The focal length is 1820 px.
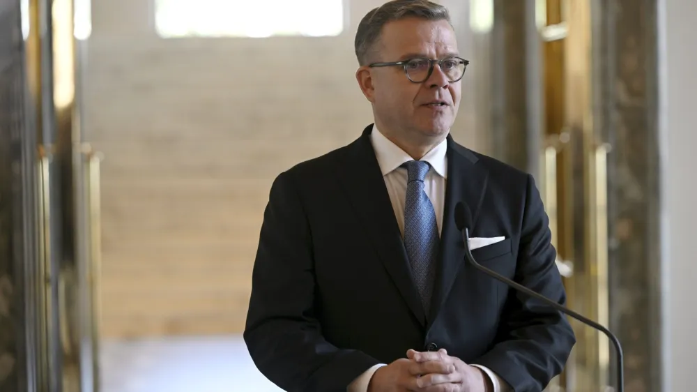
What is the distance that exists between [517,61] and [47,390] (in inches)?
104

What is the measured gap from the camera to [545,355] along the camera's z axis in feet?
11.9

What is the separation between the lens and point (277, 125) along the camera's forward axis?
17.7m

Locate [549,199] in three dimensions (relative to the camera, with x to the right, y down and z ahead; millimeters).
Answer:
(919, 14, 8328)

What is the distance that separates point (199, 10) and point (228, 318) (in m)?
3.68

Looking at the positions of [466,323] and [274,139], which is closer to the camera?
[466,323]

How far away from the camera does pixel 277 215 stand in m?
3.66

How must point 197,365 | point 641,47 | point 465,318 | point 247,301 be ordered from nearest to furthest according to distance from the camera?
point 465,318
point 641,47
point 197,365
point 247,301

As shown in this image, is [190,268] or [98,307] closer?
[98,307]

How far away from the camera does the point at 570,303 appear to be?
795 cm

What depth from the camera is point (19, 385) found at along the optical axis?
7187mm

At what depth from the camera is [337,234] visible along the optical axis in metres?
3.64

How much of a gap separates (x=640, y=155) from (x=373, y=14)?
362 centimetres

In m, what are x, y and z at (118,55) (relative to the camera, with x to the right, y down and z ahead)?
(-2.26, -1.38, 17.87)

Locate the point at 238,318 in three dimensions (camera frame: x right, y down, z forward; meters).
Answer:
(-0.99, 1.09, 16.25)

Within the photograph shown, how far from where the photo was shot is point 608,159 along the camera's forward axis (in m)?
7.29

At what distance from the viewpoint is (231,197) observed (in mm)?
17141

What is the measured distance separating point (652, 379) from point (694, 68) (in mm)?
1242

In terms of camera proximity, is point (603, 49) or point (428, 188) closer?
point (428, 188)

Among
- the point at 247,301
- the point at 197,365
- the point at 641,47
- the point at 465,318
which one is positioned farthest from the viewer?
the point at 247,301

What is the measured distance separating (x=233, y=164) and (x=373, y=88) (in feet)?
44.5

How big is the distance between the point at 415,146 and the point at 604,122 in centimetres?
365

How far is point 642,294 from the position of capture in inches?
286
